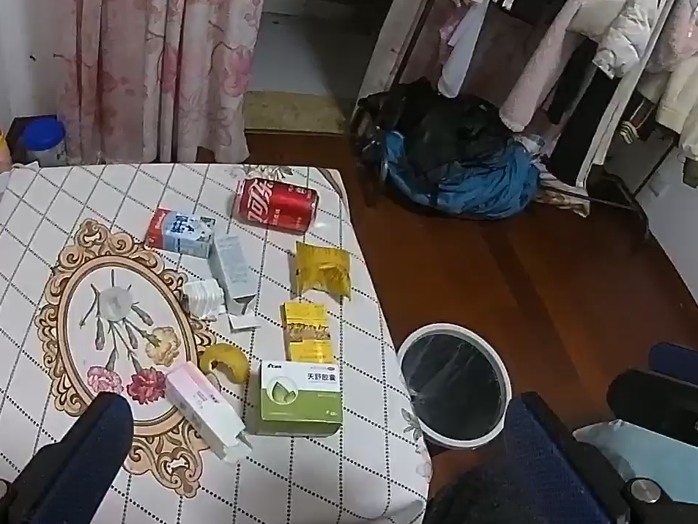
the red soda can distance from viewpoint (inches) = 24.7
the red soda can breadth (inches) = 2.6
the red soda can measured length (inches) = 4.6
